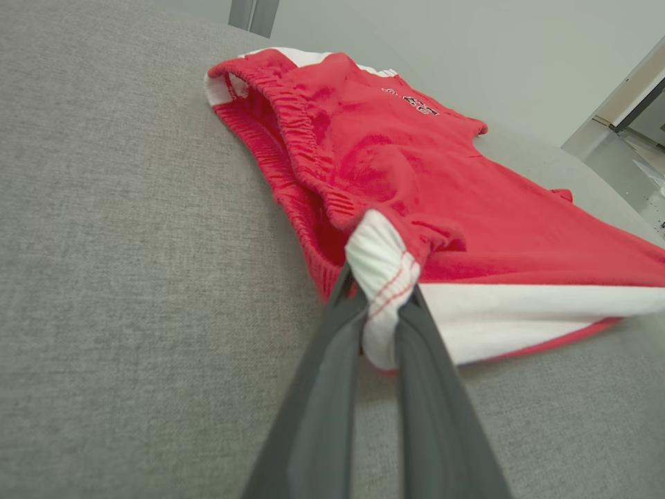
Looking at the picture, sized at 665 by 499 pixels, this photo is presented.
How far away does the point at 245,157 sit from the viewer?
0.189m

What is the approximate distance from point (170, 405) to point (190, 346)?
20mm

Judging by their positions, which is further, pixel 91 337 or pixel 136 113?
pixel 136 113

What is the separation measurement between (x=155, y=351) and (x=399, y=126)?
0.226 metres

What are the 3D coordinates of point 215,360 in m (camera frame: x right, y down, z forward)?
(-0.041, 0.039, 0.125)

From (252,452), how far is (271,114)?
0.173 metres

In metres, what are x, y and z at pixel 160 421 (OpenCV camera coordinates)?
(-0.053, 0.053, 0.110)

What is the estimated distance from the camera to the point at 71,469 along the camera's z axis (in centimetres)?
9.7

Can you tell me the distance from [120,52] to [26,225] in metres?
0.141

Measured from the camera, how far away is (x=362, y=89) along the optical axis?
0.289 metres

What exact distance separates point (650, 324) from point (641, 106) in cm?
494.9

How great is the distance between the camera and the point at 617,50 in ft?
2.507

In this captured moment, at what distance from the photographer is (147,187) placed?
0.508ft

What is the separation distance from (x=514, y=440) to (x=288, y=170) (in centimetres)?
17.1

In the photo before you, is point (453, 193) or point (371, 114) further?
point (371, 114)

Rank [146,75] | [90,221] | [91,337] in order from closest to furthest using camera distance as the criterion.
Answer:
[91,337]
[90,221]
[146,75]

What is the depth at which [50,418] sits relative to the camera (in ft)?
0.330

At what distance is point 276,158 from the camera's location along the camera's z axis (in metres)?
0.185

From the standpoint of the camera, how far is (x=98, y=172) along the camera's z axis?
5.91 inches

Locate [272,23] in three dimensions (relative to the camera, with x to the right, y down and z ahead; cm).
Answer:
(-10.8, -40.7, 60.2)

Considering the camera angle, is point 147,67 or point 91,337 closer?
point 91,337

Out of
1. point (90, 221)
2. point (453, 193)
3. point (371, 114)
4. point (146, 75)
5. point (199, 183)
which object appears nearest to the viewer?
point (90, 221)

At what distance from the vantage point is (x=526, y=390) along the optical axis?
169mm
